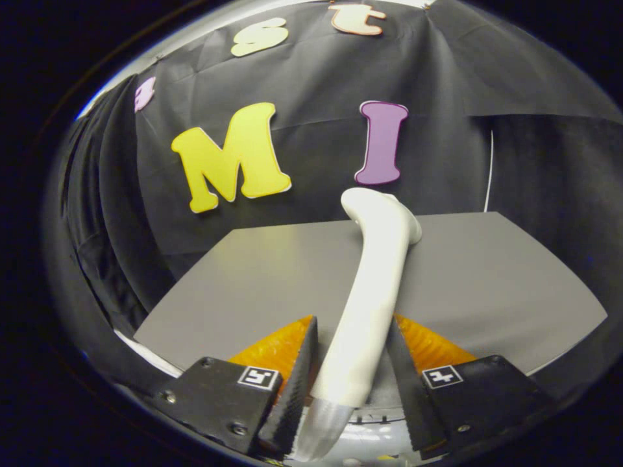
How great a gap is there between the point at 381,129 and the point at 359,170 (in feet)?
0.482

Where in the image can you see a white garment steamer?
[370,285]

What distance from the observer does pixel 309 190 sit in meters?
0.581

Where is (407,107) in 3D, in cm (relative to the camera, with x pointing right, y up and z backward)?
(23.8, 40.0, -42.4)

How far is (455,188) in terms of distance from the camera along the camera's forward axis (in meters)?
0.503

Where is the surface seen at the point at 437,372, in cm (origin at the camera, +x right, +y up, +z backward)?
(4.7, -6.8, -5.5)

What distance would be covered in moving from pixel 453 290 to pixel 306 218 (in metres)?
0.518

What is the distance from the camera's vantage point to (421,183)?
52.3 cm

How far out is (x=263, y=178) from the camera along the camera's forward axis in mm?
570

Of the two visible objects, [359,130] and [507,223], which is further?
[359,130]

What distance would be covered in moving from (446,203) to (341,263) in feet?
1.682

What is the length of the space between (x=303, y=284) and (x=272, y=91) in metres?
0.581

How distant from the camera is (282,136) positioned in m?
0.511

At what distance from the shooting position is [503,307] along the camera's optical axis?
3.74 inches

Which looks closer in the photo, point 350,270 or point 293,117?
point 350,270

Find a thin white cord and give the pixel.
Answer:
[490, 172]

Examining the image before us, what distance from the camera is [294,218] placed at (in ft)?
2.059

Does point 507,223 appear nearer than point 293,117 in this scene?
Yes

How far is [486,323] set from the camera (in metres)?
0.091
